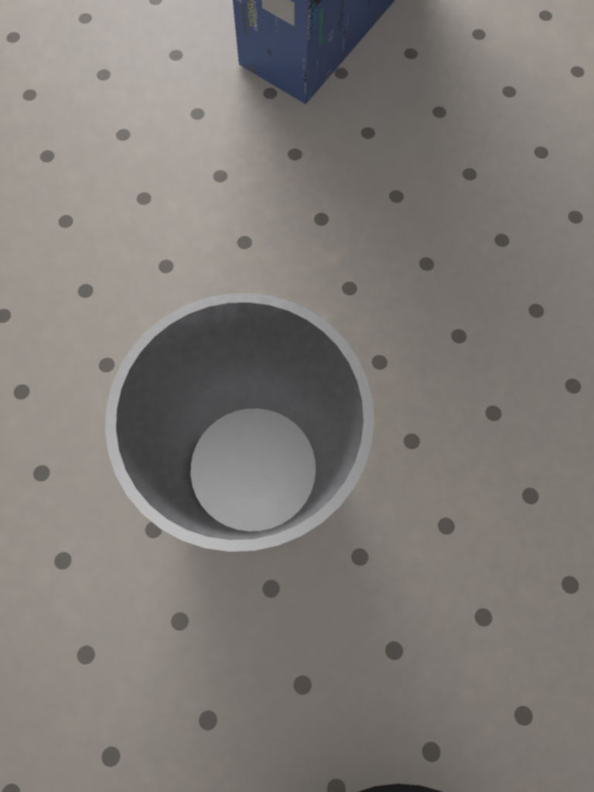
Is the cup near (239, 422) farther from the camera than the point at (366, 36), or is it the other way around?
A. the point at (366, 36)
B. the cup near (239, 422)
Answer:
A.
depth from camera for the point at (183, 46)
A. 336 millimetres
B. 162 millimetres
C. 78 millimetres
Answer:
A.
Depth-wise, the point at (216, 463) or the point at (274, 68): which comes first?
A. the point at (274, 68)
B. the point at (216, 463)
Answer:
B.
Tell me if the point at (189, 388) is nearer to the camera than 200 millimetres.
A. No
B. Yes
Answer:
A.
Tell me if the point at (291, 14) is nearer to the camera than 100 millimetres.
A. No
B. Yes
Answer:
A.
